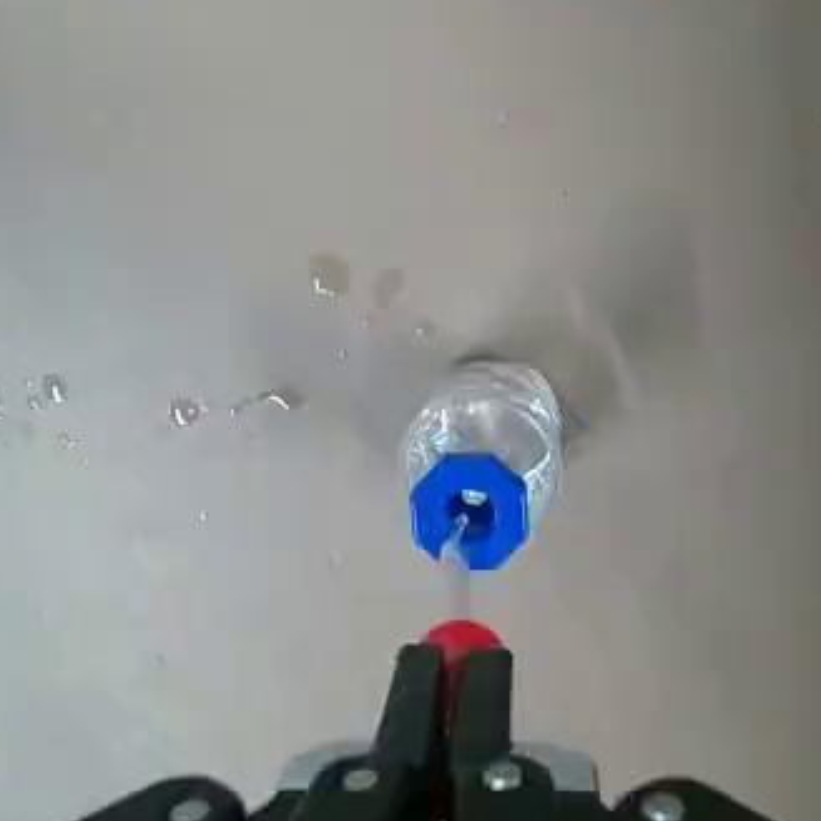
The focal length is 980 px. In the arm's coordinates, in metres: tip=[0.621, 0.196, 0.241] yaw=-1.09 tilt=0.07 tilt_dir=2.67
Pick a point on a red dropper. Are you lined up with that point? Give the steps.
Red dropper: pixel (455, 636)
Where the gripper would land: (513, 458)
Offset right in the image ~ -0.001 m
Offset up in the image ~ 0.012 m, after correcting for the viewing angle (in raw pixels, the point is below the landing spot)
Image right, in the arm's axes = (cos(yaw), sin(yaw)) = (cos(-1.09), sin(-1.09)) = (0.462, -0.887)
Image up, in the arm's axes = (-sin(yaw), cos(yaw)) = (0.887, 0.462)
Move = offset right * image right + offset up * image up = -0.001 * (0.462, -0.887) + 0.012 * (0.887, 0.462) = (0.010, 0.006) m
Goal = tip + move = (0.621, 0.196) + (0.010, 0.006) = (0.631, 0.202) m
Distance to move = sqrt(0.010**2 + 0.006**2) = 0.012 m
Lined up (within 0.02 m)? 0.012 < 0.02, so yes
